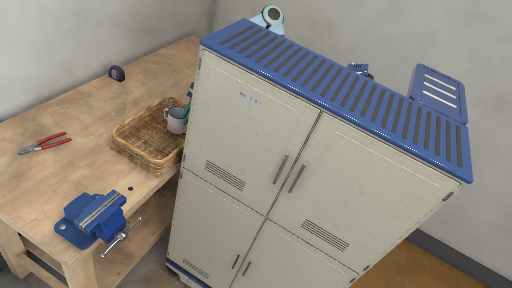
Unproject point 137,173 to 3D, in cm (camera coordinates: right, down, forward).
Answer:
(-44.7, 11.1, 118.4)

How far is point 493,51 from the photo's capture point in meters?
1.592

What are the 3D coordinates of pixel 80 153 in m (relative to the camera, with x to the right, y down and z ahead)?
(-0.660, 0.036, 1.179)

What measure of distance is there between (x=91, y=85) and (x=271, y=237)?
42.26 inches

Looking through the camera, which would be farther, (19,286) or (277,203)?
(19,286)

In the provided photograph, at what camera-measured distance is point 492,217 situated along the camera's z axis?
2065 millimetres

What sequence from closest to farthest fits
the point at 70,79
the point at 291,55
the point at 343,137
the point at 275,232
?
the point at 343,137 < the point at 291,55 < the point at 275,232 < the point at 70,79

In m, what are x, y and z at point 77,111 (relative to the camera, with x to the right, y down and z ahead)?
(-0.754, -0.137, 1.324)

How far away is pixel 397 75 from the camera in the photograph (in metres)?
1.860

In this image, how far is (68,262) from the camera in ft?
2.968

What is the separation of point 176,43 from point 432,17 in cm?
144.3

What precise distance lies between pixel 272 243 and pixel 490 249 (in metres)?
1.913

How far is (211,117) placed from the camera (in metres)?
0.975

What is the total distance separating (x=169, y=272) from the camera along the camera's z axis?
5.968 ft

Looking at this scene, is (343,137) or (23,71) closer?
(343,137)

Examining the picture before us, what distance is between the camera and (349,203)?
2.984 ft

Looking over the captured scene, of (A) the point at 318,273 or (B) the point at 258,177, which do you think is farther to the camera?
(A) the point at 318,273

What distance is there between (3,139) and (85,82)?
453 millimetres

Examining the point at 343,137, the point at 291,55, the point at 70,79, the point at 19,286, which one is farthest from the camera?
the point at 19,286

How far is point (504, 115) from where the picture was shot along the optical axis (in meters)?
1.721

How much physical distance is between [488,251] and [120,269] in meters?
2.405

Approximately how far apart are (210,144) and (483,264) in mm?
2367

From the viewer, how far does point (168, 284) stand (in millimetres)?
1771
